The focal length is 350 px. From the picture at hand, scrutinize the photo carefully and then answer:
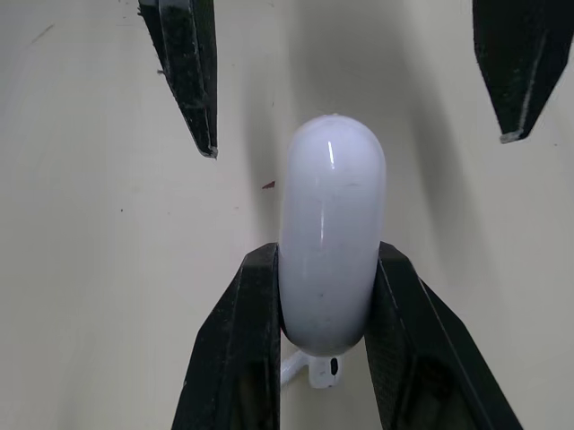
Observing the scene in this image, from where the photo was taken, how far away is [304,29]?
191mm

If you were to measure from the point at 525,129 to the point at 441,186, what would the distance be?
0.284ft

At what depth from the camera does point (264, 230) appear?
0.159m

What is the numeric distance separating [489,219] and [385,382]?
5.08 inches

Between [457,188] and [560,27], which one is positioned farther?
[457,188]

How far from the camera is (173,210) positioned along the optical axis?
158mm

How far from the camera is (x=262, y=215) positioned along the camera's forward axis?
160mm

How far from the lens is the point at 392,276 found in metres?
0.070

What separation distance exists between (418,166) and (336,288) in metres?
0.123

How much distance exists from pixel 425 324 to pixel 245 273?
0.117ft

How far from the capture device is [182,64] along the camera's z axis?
0.082m

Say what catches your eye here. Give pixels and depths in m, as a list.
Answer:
- white earbud case (332, 233): 0.067 m

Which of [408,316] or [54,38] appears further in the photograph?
[54,38]

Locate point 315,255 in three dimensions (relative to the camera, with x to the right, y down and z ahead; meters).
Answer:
(0.005, 0.008, 0.068)

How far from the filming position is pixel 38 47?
180mm

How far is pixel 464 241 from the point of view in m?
0.162

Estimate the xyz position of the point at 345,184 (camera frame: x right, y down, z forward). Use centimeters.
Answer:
(1.1, -0.6, 6.7)

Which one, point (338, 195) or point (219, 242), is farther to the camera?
point (219, 242)
